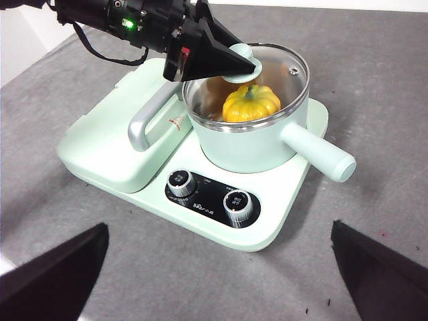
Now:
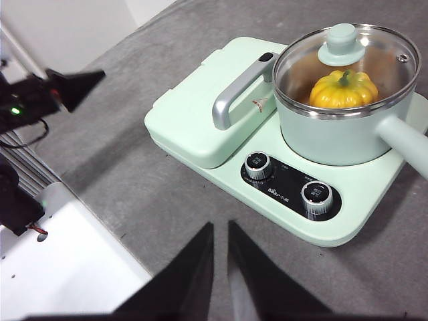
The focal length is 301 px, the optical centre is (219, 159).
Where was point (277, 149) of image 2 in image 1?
[198, 164]
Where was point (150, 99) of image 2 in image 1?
[65, 127]
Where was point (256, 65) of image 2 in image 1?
[168, 85]
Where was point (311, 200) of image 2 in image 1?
[233, 209]
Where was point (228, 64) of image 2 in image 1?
[142, 86]
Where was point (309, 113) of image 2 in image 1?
[221, 128]
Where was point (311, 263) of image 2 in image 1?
[243, 269]
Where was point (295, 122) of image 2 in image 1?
[210, 137]
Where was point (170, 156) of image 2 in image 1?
[90, 185]
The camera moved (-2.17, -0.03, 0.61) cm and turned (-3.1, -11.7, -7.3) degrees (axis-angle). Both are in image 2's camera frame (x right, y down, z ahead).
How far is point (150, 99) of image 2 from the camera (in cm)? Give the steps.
In image 1: (65, 127)
Lens distortion: small
Without the rotation = (65, 127) rotated by (3.1, 11.7, 7.3) degrees = (141, 99)
Disparity in x = 141 - 150 = -9 px, too small to triangulate
Depth by eye ≈ 67.0 cm
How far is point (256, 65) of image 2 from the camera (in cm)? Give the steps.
In image 1: (168, 85)
Lens distortion: small
Without the rotation = (168, 85) rotated by (3.1, 11.7, 7.3) degrees = (240, 66)
Disparity in x = 240 - 256 = -16 px
Pixels from centre = 240 - 219 = 21 px
Depth = (focal length * move right - pixels from centre * move ahead) / disparity = (301 * (-2.17) - 21 * 0.61) / (-16) = (-653.17 - 12.81) / (-16) = -665.98 / (-16) = 41.6 cm
